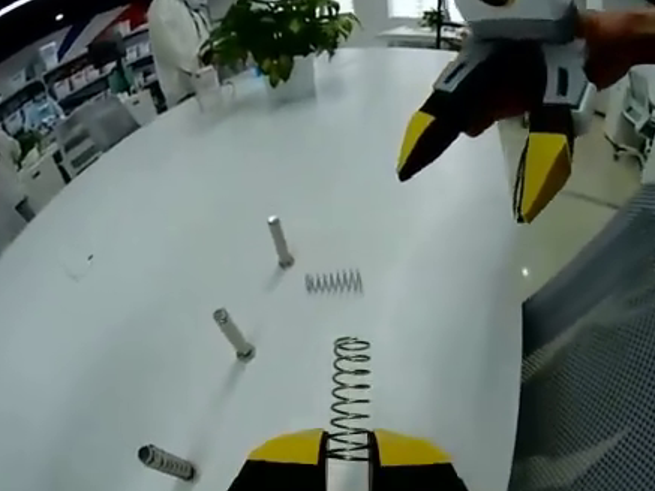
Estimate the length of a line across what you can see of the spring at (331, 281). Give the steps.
True span ≈ 5.5 cm
Opposite edges: (305, 281), (361, 281)
Span in pixels = 361 − 305 = 56 px
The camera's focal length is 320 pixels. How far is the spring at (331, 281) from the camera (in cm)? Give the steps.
Distance from the camera = focal length × true span / span in pixels = 320 × 5.5 / 56 = 31.4 cm
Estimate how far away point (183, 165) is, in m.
0.54
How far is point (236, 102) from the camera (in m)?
0.83
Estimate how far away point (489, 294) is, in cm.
27.8
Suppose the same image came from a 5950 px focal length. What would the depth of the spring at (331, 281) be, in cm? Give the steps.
Distance from the camera = focal length × true span / span in pixels = 5950 × 5.5 / 56 = 584.4 cm
